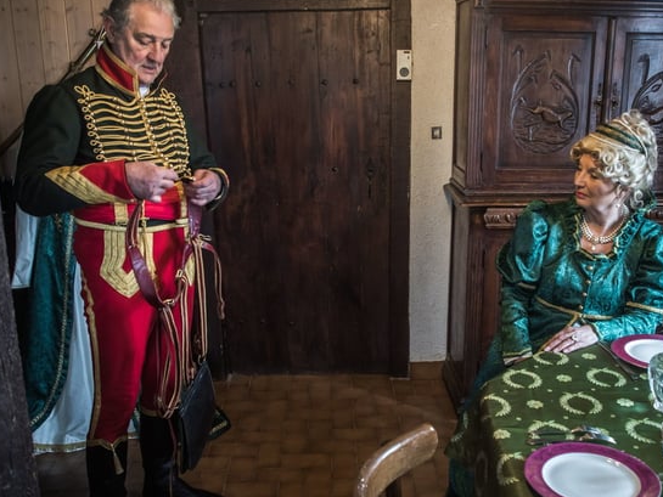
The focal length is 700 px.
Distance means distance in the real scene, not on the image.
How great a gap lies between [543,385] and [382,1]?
2.07 meters

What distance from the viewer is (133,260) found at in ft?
6.52

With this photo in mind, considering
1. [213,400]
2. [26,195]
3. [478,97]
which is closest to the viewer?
[26,195]

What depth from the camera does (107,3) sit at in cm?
308

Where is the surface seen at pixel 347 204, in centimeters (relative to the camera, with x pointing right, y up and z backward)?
(8, 21, -329)

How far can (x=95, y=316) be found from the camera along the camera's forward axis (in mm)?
2027

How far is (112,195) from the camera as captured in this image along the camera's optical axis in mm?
1883

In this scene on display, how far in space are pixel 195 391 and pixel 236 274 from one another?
1245 millimetres

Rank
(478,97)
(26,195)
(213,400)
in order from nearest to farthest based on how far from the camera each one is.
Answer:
(26,195)
(213,400)
(478,97)

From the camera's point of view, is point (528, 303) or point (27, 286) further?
point (27, 286)

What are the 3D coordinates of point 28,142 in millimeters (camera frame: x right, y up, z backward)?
(-800, 280, -1917)

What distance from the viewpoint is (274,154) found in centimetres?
325

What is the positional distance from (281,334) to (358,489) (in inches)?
90.9

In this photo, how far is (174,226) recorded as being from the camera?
7.03 feet

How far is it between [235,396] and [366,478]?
7.20 feet

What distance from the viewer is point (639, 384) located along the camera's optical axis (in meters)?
1.52

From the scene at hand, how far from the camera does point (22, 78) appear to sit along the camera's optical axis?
3.11 m

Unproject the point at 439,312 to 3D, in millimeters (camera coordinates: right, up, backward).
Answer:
(542, -322, -3449)

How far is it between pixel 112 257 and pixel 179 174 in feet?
1.15

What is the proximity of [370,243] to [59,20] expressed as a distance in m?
1.67

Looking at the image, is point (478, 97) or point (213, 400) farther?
point (478, 97)

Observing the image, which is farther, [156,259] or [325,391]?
[325,391]

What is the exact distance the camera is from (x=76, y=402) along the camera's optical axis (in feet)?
9.33
